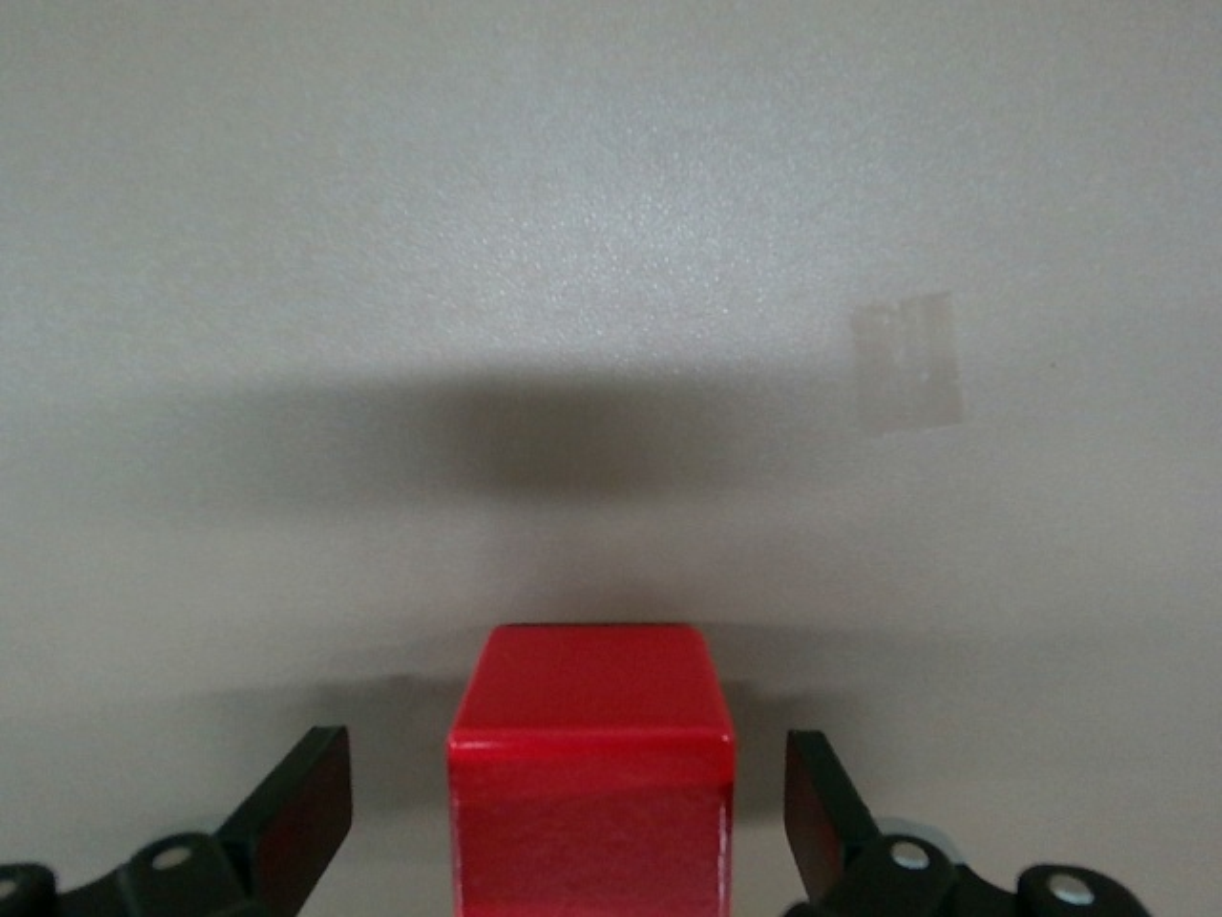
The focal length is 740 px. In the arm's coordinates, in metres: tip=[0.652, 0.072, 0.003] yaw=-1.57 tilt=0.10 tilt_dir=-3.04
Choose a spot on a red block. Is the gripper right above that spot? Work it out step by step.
Red block: at (592, 736)
Going straight down, the gripper lands at: (570, 746)
Gap right in the picture ≈ 0.006 m
Gap up in the picture ≈ 0.023 m
Picture right, in the arm's axes = (cos(yaw), sin(yaw)) = (cos(-1.57), sin(-1.57)) = (0.001, -1.000)
Picture up, in the arm's axes = (-sin(yaw), cos(yaw)) = (1.000, 0.001)
Move = gap right * picture right + gap up * picture up = 0.006 * (0.001, -1.000) + 0.023 * (1.000, 0.001) = (0.023, -0.006) m
Target = tip + move = (0.652, 0.072) + (0.023, -0.006) = (0.675, 0.066) m
Distance to move = sqrt(0.023^2 + (-0.006)^2) = 0.024 m
Lined up (within 0.02 m)? 0.024 >= 0.02, so no
